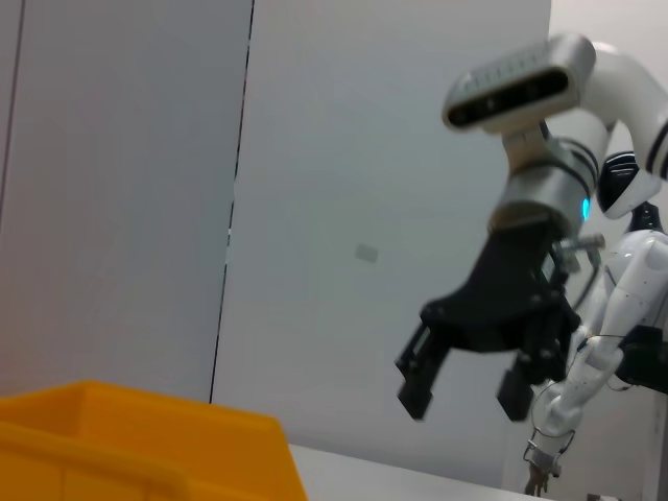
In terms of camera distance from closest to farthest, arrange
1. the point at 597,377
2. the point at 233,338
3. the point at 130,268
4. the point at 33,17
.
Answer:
the point at 33,17, the point at 130,268, the point at 233,338, the point at 597,377

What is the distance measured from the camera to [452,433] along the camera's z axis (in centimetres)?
82.1

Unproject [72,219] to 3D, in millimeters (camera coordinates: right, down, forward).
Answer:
(-231, -31, 582)

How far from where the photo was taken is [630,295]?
175.4cm

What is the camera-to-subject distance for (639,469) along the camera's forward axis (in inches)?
94.03

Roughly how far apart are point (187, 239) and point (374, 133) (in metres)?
0.284

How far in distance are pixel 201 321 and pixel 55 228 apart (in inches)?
12.50

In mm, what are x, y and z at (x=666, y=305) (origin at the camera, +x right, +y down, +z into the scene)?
(953, 146, 1805)

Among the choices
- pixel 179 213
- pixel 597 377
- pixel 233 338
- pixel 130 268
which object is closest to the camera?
pixel 130 268

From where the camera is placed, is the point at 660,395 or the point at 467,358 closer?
the point at 467,358

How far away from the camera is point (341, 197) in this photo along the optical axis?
0.861 m

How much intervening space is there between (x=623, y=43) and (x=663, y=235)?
1.123 metres

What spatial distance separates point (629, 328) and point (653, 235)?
0.267 m

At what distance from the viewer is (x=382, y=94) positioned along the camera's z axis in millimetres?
851

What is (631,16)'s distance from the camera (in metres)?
2.559

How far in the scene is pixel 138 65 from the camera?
2.142 feet

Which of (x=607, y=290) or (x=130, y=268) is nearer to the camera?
(x=130, y=268)

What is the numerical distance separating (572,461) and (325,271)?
6.560ft

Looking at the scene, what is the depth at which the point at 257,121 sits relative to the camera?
2.908 ft

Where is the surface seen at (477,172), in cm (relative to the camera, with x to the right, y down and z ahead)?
(19.4, -10.4, 82.2)

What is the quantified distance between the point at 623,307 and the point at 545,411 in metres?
0.382

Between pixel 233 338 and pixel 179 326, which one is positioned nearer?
pixel 179 326

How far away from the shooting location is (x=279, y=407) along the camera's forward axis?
2.870ft
